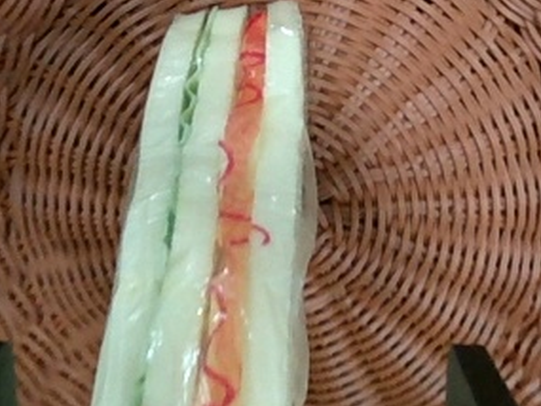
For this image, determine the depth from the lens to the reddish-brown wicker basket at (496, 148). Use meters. I'd estimate 0.271 m.
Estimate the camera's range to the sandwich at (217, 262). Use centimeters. Maybe 20.6 cm.
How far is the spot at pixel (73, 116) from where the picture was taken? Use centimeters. 28.5 cm.
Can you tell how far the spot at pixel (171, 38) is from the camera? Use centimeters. It's roughly 24.9 cm from the lens.
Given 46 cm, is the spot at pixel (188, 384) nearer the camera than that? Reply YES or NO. YES.
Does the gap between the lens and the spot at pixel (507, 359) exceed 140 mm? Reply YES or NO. YES.
